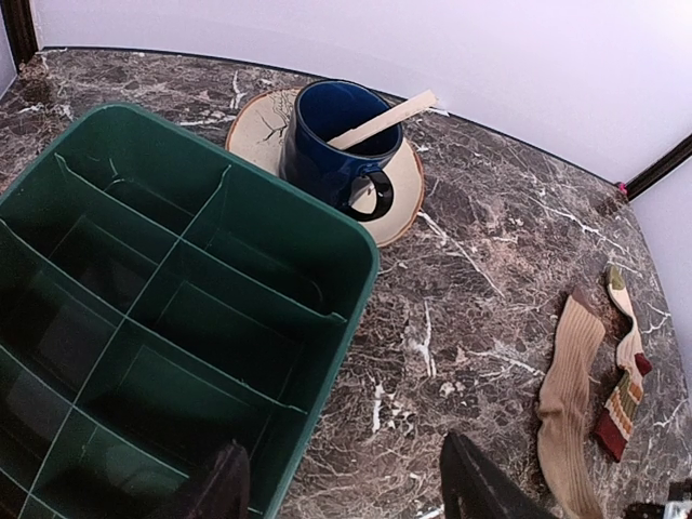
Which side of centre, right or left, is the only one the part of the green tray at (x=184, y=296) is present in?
left

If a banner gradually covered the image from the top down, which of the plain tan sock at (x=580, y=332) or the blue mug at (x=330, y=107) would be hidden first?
the blue mug

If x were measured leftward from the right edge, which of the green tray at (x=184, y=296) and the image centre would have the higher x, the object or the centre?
the object

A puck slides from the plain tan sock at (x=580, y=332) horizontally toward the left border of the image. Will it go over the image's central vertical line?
yes

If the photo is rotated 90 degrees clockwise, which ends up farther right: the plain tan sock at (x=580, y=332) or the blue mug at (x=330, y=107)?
the blue mug

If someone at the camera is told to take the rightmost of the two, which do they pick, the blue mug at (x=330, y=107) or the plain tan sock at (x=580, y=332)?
the plain tan sock

